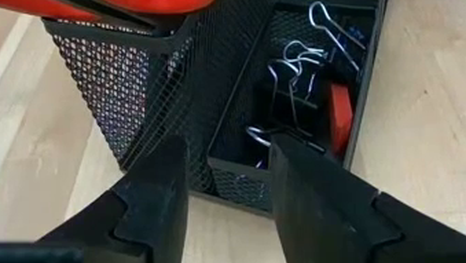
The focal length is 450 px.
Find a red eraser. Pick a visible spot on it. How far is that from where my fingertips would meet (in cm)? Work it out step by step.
Where the fingertips would meet: pixel (227, 159), depth ≈ 11.0 cm
Red eraser: pixel (340, 117), depth ≈ 19.7 cm
Ahead = object depth - fingertip depth = 19.7 - 11.0 = 8.7 cm
Right of the fingertips ≈ 5.8 cm
Down from the fingertips ≈ -0.3 cm
Total distance = sqrt(ahead^2 + right^2 + down^2) = sqrt(8.7^2 + 5.8^2 + (-0.3)^2) = 10.5 cm
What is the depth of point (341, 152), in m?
0.192
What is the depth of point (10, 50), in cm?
31.7
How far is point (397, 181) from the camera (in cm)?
18.9
